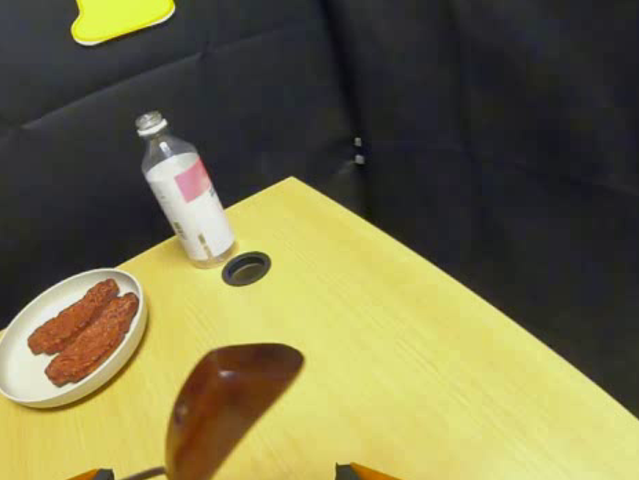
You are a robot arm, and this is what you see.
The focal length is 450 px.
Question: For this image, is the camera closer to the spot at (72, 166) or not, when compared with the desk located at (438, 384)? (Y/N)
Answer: N.

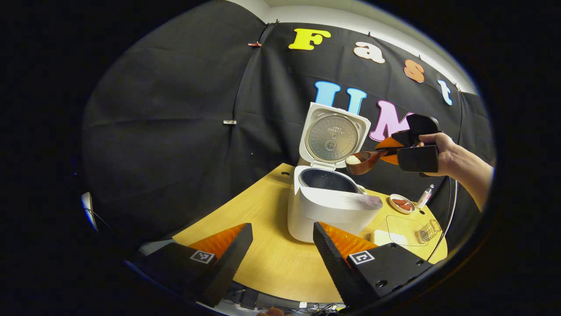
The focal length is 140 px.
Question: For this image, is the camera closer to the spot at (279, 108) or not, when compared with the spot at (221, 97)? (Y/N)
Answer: N.

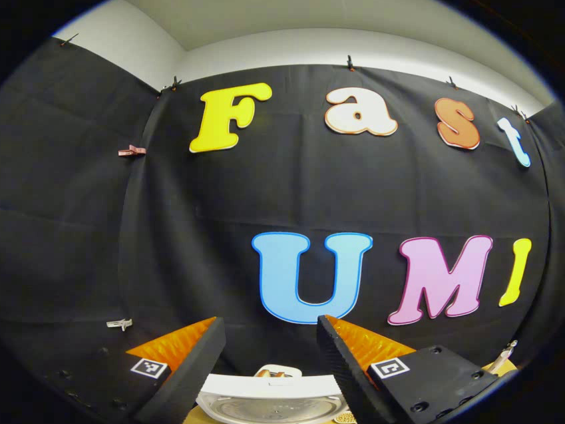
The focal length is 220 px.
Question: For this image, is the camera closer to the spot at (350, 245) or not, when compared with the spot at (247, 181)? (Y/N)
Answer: Y.

